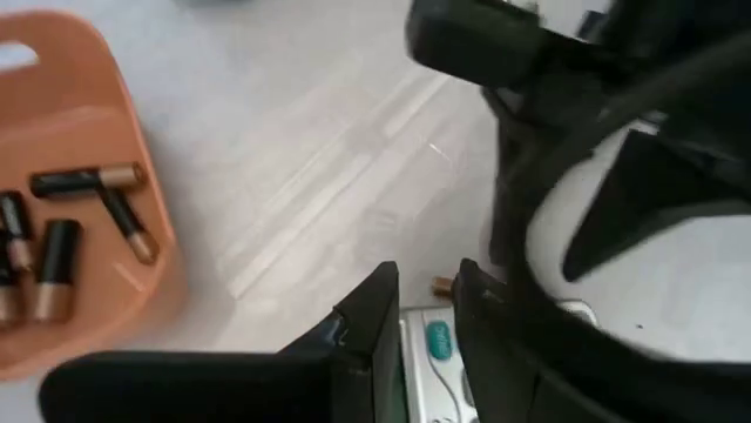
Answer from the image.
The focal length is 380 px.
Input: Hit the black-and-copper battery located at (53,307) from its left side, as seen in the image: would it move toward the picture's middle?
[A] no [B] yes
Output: [B]
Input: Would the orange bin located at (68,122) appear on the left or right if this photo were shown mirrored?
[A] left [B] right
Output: [B]
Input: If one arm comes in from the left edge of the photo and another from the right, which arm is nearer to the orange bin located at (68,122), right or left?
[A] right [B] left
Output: [B]
